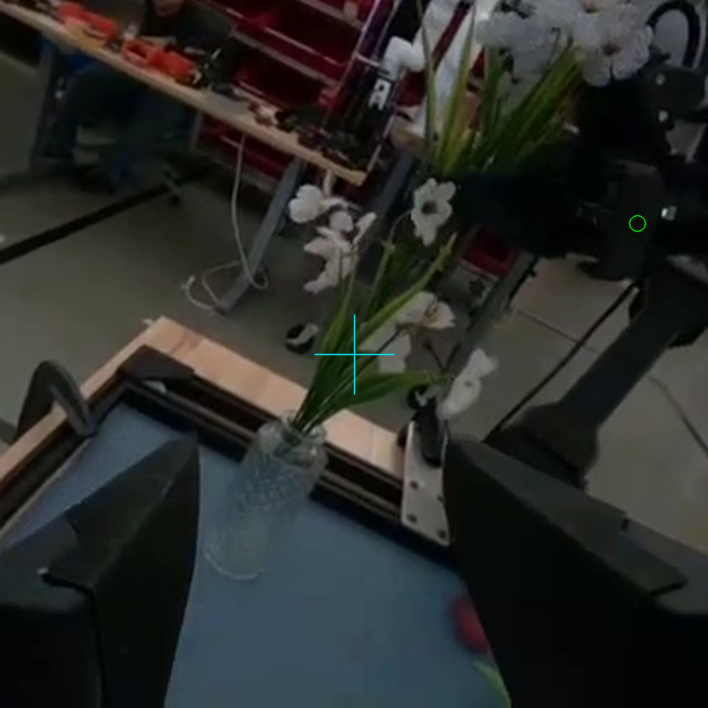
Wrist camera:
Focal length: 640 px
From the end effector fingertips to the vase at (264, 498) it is 35 cm.
